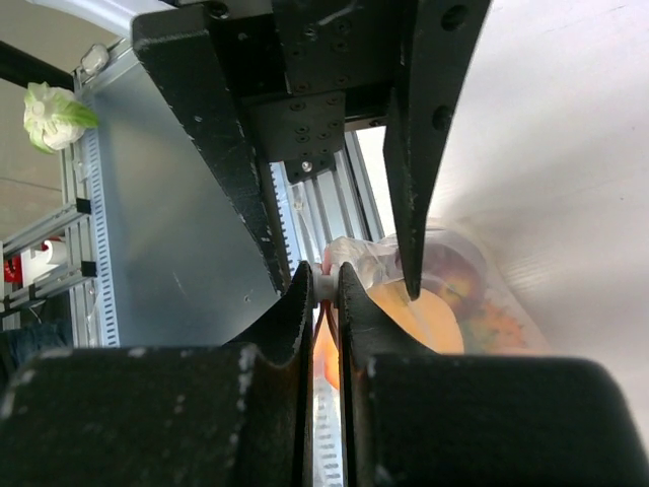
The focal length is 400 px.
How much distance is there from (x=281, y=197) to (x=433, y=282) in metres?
0.249

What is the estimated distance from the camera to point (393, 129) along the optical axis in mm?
165

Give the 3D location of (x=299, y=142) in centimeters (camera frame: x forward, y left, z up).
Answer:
(19.0, 1.3, 3.9)

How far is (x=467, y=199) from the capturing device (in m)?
0.446

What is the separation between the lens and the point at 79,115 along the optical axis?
2.578ft

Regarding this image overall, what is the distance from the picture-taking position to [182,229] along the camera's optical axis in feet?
2.127

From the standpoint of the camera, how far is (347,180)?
0.519 m

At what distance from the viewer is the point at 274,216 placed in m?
0.171

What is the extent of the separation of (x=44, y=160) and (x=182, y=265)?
4.550ft

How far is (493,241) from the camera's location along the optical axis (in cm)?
42.6

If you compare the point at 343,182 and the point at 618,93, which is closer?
the point at 618,93

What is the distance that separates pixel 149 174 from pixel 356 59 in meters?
0.659

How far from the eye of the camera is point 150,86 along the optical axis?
0.757 metres

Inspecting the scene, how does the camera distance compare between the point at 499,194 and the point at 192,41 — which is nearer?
the point at 192,41

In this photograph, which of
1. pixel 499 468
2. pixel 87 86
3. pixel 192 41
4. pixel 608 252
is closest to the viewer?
pixel 499 468

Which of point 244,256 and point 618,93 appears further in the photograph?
point 244,256

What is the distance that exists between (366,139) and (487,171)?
158 mm

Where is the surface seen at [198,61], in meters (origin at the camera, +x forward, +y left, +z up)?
(0.119, 0.039, 0.049)

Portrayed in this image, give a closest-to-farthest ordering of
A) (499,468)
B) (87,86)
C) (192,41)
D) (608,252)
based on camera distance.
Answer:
(499,468) < (192,41) < (608,252) < (87,86)

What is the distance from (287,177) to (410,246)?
0.405 meters

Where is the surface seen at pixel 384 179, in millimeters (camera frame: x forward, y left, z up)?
(497, -74, 57)

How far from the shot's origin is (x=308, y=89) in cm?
15.4

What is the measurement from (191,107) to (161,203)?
0.604 metres
